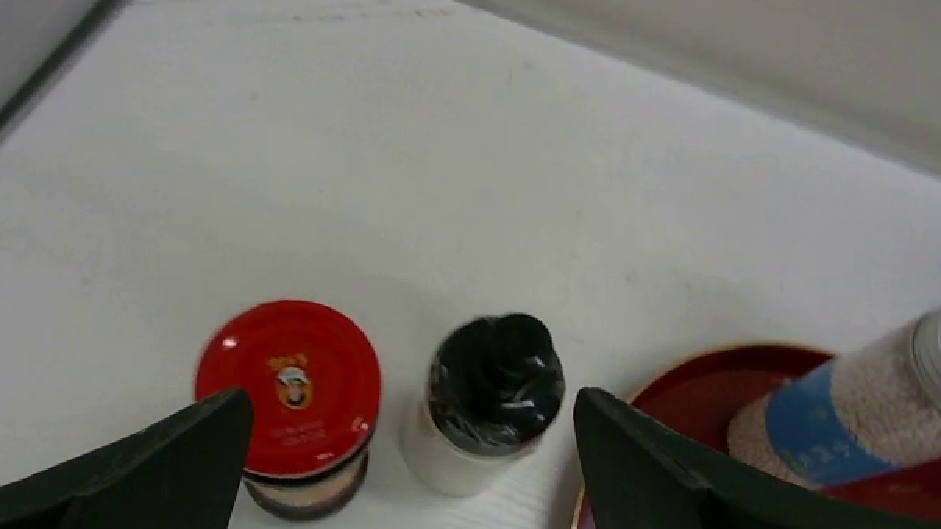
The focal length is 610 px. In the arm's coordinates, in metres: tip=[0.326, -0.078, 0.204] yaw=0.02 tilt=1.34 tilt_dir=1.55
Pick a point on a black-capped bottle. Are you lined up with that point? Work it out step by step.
Black-capped bottle: pixel (489, 395)
Going straight down, the gripper lands at: (362, 526)
Error right in the image ~ 0.041 m
Error up in the image ~ 0.034 m
Image right, in the arm's axes = (cos(yaw), sin(yaw)) = (cos(0.02), sin(0.02)) = (1.000, 0.020)
Image up, in the arm's axes = (-sin(yaw), cos(yaw)) = (-0.020, 1.000)
Move = error right * image right + error up * image up = 0.041 * (1.000, 0.020) + 0.034 * (-0.020, 1.000) = (0.040, 0.035) m
Target = tip + move = (0.326, -0.078) + (0.040, 0.035) = (0.366, -0.043) m
Length of the move = sqrt(0.040**2 + 0.035**2) = 0.053 m
Lined up (within 0.02 m)? 0.053 >= 0.02, so no
